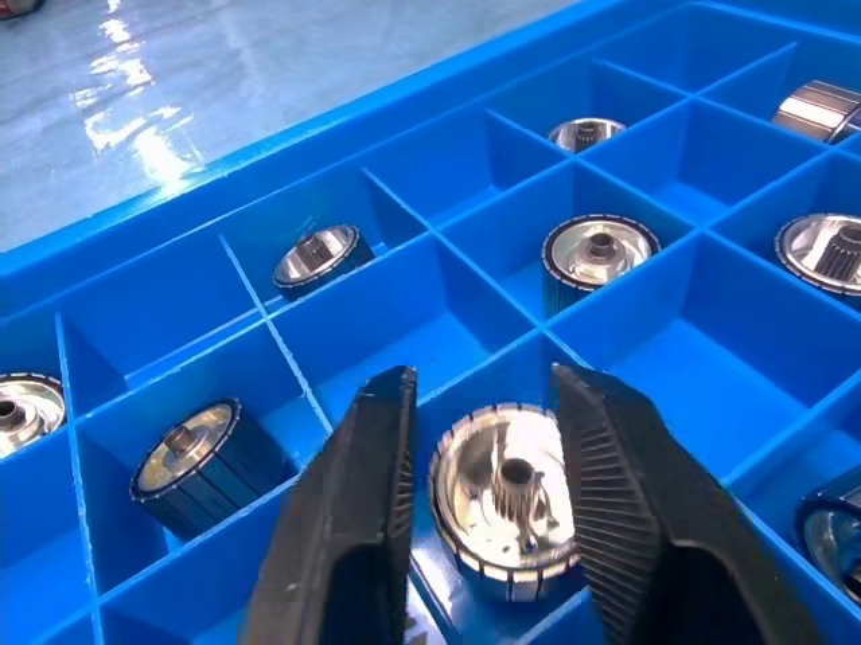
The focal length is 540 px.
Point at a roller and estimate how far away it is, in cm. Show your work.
Location: (507, 500)
Edges: (485, 408), (517, 601)
Apparent size = √((517 − 485)² + (601 − 408)²) = 196 px
Real size ≈ 4.3 cm
Distance = focal length × real size / apparent size = 540 × 4.3 / 196 = 11.8 cm
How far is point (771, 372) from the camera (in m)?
0.161
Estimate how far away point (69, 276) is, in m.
0.172
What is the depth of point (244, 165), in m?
0.182
